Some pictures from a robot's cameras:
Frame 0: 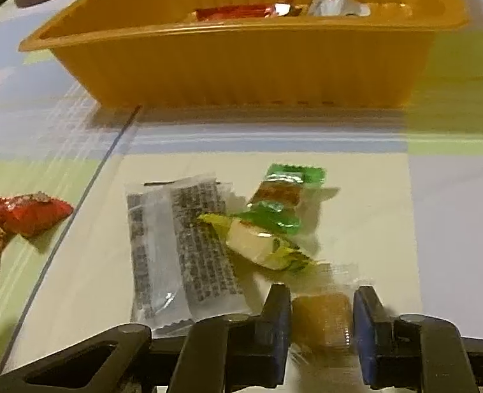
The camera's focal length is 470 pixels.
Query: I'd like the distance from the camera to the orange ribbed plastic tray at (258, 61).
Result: around 249 millimeters
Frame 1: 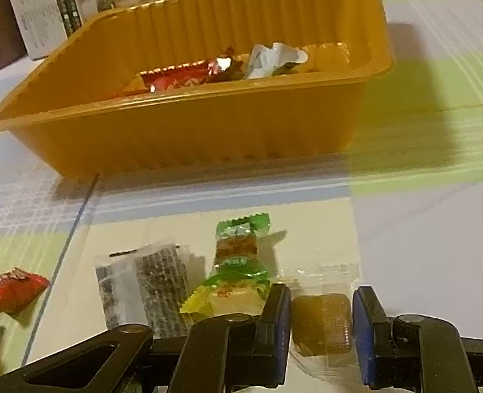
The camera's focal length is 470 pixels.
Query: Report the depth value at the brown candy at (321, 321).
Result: around 124 millimeters
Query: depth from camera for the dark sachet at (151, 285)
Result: around 208 millimeters
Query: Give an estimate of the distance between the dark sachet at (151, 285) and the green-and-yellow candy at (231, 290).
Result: around 37 millimeters
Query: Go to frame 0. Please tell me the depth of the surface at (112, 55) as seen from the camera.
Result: around 271 millimeters
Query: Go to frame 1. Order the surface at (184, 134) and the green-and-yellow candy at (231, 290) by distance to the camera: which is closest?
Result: the green-and-yellow candy at (231, 290)
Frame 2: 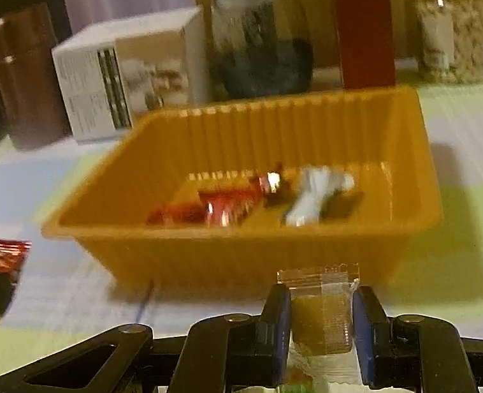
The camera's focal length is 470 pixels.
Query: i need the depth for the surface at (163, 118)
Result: around 473 millimeters
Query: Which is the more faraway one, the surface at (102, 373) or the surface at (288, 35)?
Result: the surface at (288, 35)
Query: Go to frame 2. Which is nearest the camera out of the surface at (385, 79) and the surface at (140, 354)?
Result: the surface at (140, 354)
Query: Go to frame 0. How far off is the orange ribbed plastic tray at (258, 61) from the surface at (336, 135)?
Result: around 57 millimeters
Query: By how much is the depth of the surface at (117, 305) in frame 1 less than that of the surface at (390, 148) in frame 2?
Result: 212 millimeters
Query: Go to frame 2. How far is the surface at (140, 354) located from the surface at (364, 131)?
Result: around 370 millimeters
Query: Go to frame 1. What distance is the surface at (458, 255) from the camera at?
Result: around 202 millimeters
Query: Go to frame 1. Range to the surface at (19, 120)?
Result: around 280 millimeters
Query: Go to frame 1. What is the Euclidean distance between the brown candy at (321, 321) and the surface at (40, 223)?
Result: around 243 millimeters
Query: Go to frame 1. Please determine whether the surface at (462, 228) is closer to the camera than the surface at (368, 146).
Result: yes
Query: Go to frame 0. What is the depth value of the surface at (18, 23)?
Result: around 539 millimeters
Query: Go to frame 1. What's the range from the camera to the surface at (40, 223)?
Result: around 307 millimeters
